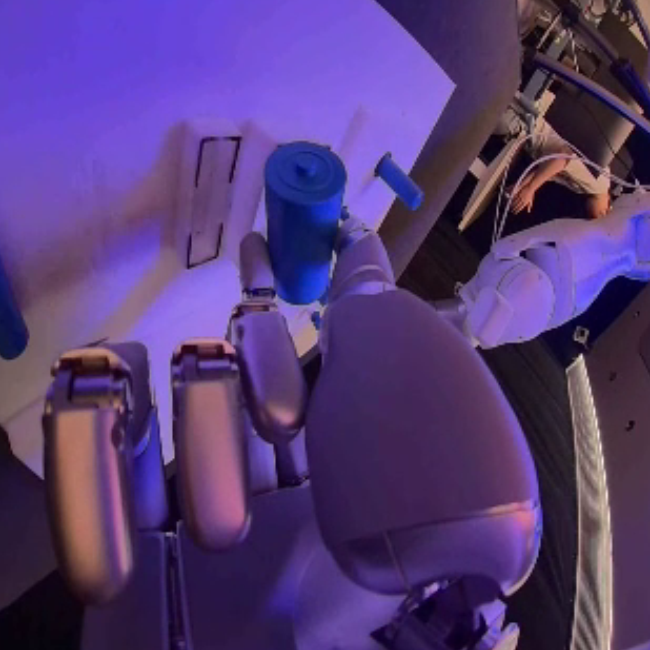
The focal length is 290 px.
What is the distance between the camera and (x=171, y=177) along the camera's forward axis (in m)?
0.100

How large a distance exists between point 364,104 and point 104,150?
0.497 feet

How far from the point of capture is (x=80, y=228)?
0.260ft

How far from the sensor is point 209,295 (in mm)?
172

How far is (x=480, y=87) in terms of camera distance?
30.1 centimetres

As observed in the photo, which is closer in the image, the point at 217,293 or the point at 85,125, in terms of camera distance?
the point at 85,125

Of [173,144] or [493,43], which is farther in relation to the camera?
[493,43]

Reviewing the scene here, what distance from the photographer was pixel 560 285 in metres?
0.281

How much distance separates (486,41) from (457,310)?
26.5 centimetres

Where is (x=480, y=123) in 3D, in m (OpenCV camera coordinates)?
(0.278, -0.286, 0.410)

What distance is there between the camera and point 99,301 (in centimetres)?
10.5

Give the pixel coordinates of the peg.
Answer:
[306,217]

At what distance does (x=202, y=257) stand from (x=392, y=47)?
0.152 metres

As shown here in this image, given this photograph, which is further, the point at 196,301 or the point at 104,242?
the point at 196,301

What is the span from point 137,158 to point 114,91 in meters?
0.023

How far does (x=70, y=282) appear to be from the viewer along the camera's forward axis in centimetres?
8.7

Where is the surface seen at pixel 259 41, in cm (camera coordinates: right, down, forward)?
(-2.5, -8.9, 8.8)

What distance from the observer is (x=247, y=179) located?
0.116 metres
